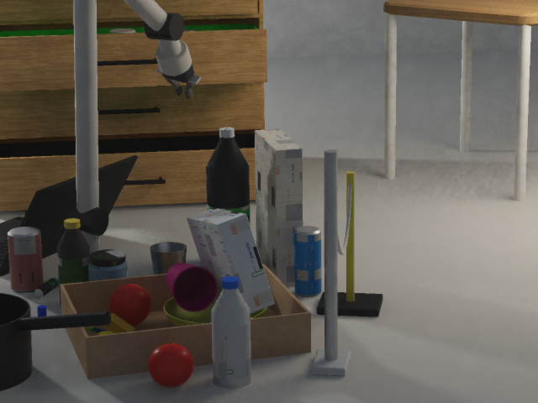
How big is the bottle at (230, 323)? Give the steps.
Real size ≈ 18.9 cm
Opposite edges: (230, 276), (232, 388)
Size in the image = √((232 − 230)² + (388 − 276)²) = 112 px
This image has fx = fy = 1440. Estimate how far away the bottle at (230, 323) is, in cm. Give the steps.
Distance from the camera = focal length × real size ÷ size in the image = 1440 × 18.9 ÷ 112 = 243.0 cm
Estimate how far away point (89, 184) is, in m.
2.908
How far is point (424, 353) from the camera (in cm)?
255.8
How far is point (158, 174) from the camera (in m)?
3.486
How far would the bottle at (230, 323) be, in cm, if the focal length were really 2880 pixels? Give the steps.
Distance from the camera = focal length × real size ÷ size in the image = 2880 × 18.9 ÷ 112 = 486.0 cm
